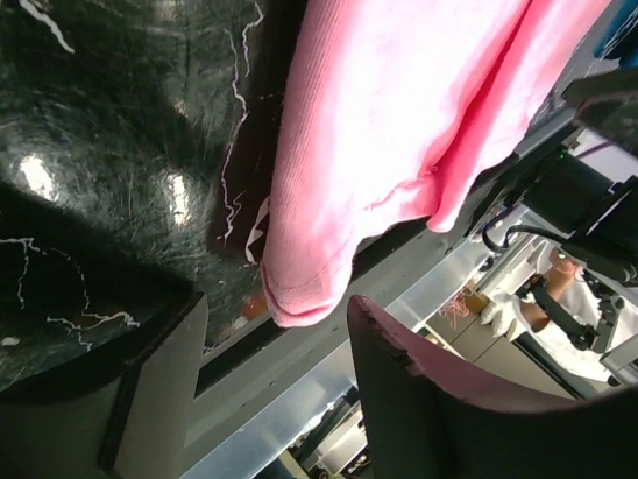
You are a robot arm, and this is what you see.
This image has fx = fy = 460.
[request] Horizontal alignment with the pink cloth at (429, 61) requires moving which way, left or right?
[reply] right
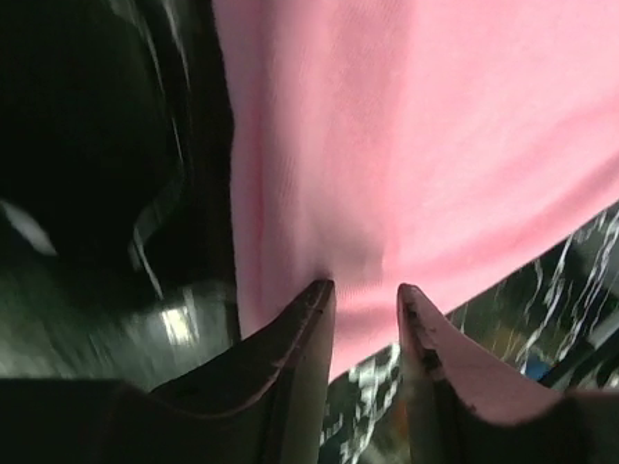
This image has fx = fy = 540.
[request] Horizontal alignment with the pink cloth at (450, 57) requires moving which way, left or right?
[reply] right
